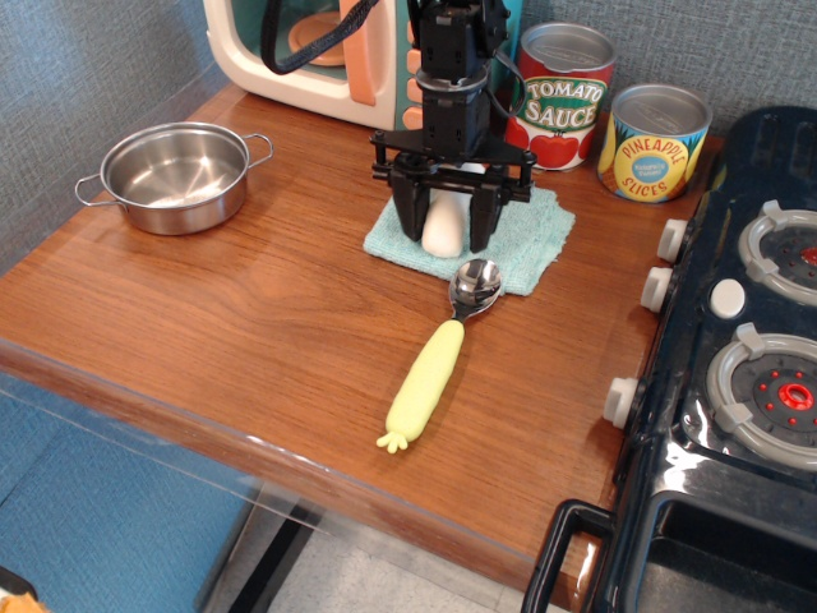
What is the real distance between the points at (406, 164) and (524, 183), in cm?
7.3
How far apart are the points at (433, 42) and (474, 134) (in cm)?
6.2
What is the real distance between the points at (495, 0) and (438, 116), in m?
0.069
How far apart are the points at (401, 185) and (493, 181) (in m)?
0.058
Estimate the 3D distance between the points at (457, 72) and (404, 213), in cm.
10.2
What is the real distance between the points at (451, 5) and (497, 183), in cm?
10.1
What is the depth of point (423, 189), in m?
0.496
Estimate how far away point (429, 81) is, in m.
0.426
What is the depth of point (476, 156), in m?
0.451
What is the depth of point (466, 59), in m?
0.413
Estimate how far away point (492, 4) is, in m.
0.408
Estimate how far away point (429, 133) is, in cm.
44.9
